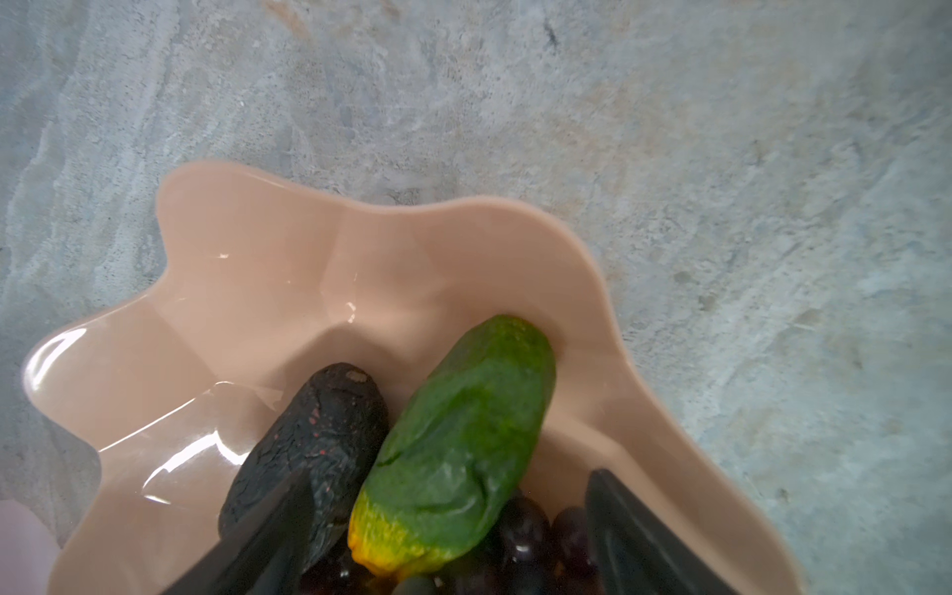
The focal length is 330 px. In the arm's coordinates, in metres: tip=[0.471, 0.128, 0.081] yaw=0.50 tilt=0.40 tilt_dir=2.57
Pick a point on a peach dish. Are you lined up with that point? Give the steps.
Peach dish: at (247, 268)
Spot straight below the gripper: (457, 486)
Error right in the image ≈ -0.084 m
Error up in the image ≈ 0.057 m
Image right, in the arm's axes = (cos(yaw), sin(yaw)) = (cos(0.50), sin(0.50)) = (0.878, 0.479)
Image up, in the arm's axes = (-sin(yaw), cos(yaw)) = (-0.479, 0.878)
Move = error right * image right + error up * image up = -0.084 * (0.878, 0.479) + 0.057 * (-0.479, 0.878) = (-0.101, 0.010) m
New position = tip + move = (0.471, 0.128) + (-0.101, 0.010) = (0.370, 0.138) m
Distance to move = sqrt((-0.101)^2 + 0.010^2) = 0.101 m
Lined up (within 0.02 m)? 0.101 >= 0.02, so no
